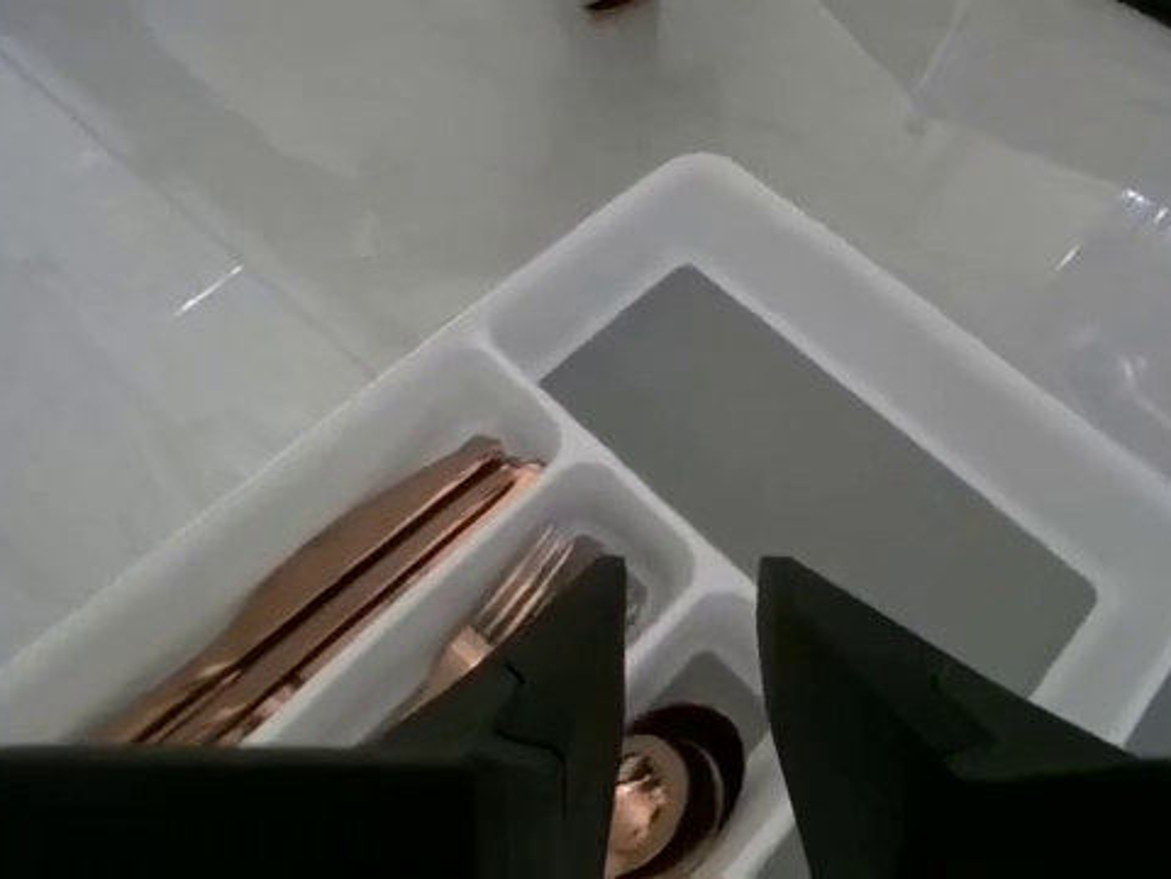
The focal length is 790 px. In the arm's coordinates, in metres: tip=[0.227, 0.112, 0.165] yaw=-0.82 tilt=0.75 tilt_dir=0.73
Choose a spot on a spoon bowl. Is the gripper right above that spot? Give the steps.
Spoon bowl: at (674, 758)
Where the gripper would land: (638, 689)
Offset right in the picture ≈ 0.009 m
Offset up in the picture ≈ -0.022 m
Picture right, in the arm's axes = (cos(yaw), sin(yaw)) = (cos(-0.82), sin(-0.82)) = (0.682, -0.731)
Picture up, in the arm's axes = (-sin(yaw), cos(yaw)) = (0.731, 0.682)
Move = offset right × picture right + offset up × picture up = 0.009 × (0.682, -0.731) + (-0.022) × (0.731, 0.682) = (-0.010, -0.022) m
Goal = tip + move = (0.227, 0.112) + (-0.010, -0.022) = (0.217, 0.090) m
Length of the move = √((-0.010)² + (-0.022)²) = 0.024 m
Lined up (within 0.02 m)? 0.024 ≥ 0.02, so no
